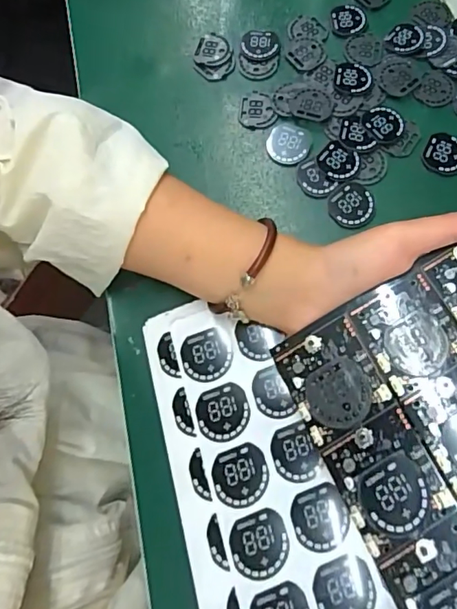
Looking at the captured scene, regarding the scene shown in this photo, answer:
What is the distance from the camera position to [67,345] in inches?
17.30

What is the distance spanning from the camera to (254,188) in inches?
13.22

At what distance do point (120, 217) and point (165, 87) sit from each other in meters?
0.14

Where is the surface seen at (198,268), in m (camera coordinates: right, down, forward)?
(-0.015, -0.024, 0.289)

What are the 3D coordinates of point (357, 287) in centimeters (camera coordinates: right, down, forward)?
(7.0, -1.1, 26.5)

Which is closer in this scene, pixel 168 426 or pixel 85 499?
pixel 168 426

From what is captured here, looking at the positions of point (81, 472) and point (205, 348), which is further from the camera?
point (81, 472)

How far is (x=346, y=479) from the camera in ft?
0.83

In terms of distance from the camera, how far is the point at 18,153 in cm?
28.7

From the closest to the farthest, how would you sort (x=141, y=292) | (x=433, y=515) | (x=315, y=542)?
(x=433, y=515) → (x=315, y=542) → (x=141, y=292)

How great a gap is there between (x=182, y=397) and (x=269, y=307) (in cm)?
7.7

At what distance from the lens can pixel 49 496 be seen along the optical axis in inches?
14.07

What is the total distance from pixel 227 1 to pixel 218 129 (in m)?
0.12

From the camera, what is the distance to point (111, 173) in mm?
289

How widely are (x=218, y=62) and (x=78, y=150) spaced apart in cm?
14.4

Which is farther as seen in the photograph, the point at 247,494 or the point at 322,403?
the point at 247,494

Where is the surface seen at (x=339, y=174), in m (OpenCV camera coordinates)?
(0.076, -0.090, 0.322)

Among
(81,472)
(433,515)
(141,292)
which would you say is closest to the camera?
(433,515)

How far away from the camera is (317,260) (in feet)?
0.88

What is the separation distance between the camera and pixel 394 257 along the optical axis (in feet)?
0.84

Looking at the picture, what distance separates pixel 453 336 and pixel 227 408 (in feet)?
0.44

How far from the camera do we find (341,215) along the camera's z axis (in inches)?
12.55

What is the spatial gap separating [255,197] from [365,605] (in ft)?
0.75
